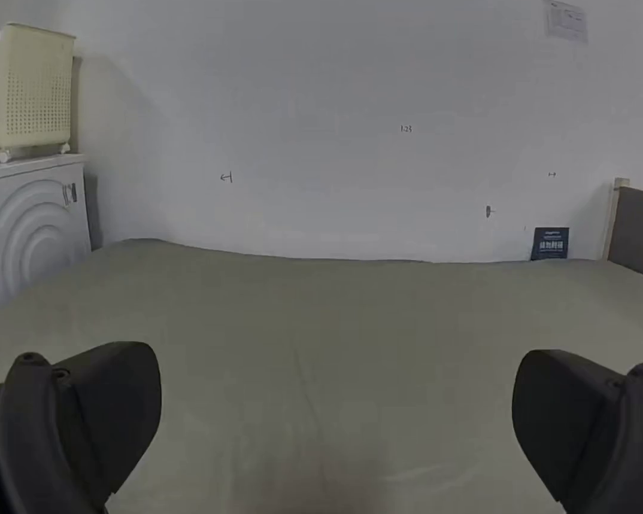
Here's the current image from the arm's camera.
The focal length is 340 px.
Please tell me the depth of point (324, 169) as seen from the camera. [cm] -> I'd say 114.8 centimetres.
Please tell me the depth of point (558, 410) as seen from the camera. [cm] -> I'd say 6.6 centimetres.
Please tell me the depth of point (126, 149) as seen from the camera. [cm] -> I'd say 118.3 centimetres.
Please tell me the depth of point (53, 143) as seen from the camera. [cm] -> I'd say 101.5 centimetres.
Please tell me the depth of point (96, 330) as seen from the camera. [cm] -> I'd say 64.2 centimetres.
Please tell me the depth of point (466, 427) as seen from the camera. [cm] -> I'd say 46.8 centimetres.
